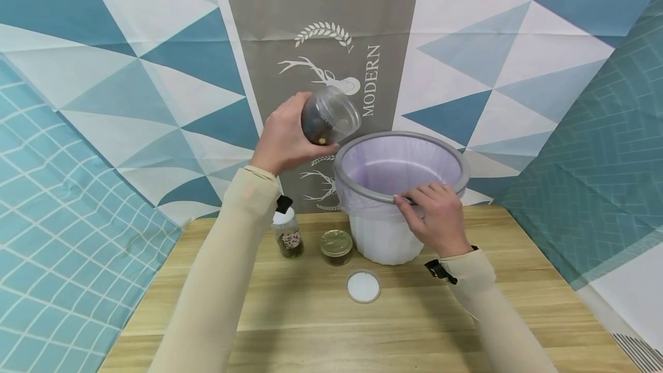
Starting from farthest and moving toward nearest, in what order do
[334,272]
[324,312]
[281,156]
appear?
[334,272] > [324,312] > [281,156]

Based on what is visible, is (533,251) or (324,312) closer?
(324,312)

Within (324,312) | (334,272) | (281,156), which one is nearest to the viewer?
(281,156)

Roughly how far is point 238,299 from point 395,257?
378mm

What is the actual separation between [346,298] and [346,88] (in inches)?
20.06

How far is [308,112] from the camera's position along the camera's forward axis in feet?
1.125

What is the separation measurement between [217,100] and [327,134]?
27.5 centimetres

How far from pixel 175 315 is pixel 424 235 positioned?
0.342 meters

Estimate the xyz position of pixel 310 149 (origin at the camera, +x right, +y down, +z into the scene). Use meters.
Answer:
(-0.038, -0.060, 0.347)

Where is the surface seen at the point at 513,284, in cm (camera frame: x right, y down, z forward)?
(41.5, 25.8, 56.7)

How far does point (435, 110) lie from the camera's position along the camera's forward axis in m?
0.544

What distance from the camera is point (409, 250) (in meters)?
0.560

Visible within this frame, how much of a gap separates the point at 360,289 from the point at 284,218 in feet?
0.853

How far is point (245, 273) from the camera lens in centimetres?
31.1

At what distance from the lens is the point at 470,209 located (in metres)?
0.760

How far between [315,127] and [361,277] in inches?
16.81

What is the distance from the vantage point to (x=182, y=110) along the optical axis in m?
0.495

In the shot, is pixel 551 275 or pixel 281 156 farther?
pixel 551 275

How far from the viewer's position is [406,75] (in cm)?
49.1

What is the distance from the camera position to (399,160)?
0.606 metres

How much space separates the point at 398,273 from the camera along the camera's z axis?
0.598 meters

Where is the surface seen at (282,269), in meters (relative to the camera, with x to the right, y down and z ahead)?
(-0.138, 0.233, 0.607)
